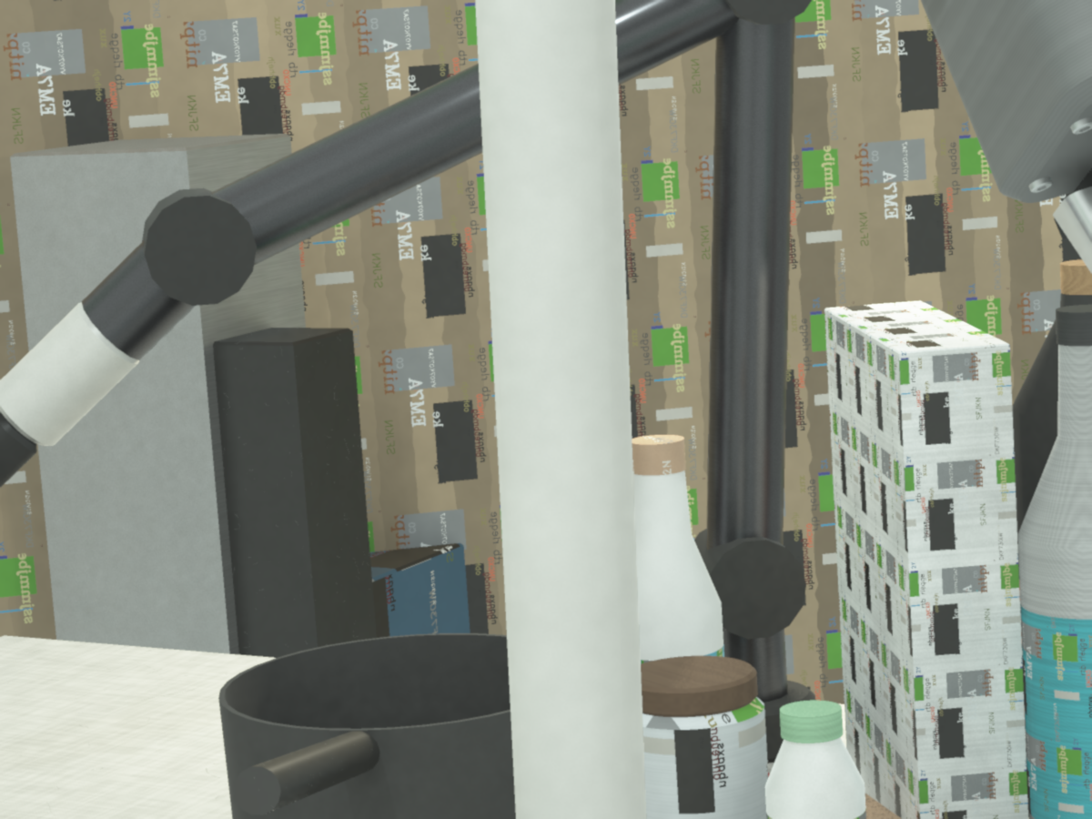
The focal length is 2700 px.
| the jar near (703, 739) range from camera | 1.35 meters |
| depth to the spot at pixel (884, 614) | 1.44 meters |
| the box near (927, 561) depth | 1.37 meters |
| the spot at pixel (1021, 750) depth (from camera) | 1.39 meters |
